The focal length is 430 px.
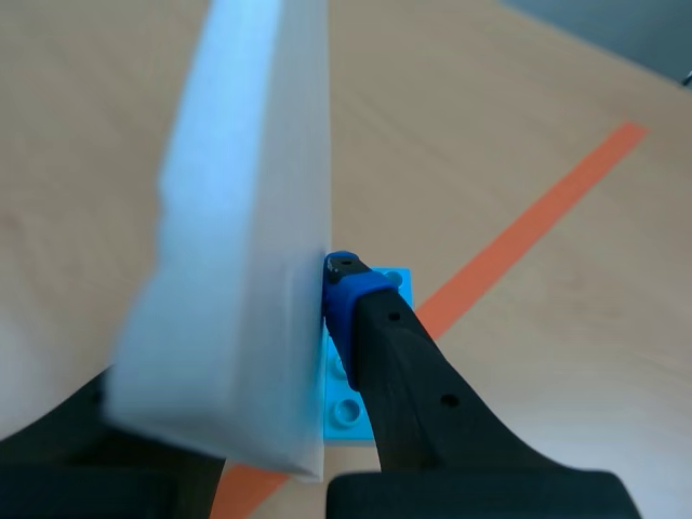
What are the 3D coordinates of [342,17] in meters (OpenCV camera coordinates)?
(-0.011, -0.249, 0.436)

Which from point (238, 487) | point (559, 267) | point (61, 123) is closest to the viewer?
point (238, 487)

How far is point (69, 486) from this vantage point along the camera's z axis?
4.6 cm

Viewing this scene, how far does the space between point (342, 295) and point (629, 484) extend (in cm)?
19.1

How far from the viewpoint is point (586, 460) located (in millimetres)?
205

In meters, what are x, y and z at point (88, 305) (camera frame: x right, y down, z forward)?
(-0.145, 0.026, 0.230)

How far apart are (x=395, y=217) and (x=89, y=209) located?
198 millimetres

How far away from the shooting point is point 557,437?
21.0 centimetres

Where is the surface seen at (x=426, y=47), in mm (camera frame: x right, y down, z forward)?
(73, -208, 414)

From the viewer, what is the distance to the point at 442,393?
0.069m

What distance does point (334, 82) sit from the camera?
368 millimetres

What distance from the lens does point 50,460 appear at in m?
0.053

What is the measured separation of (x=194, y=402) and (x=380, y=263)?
215 millimetres

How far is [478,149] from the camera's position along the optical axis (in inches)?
13.05

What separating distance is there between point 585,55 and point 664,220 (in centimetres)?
22.2

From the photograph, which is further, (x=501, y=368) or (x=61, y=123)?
(x=61, y=123)

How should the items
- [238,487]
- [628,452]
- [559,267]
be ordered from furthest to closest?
[559,267]
[628,452]
[238,487]

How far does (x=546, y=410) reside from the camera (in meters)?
0.218

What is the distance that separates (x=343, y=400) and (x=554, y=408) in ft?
0.437

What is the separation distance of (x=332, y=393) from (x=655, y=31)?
90.6 centimetres

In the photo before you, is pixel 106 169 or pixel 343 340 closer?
pixel 343 340

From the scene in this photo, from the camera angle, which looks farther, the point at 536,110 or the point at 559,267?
the point at 536,110

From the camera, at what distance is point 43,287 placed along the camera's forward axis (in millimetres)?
234
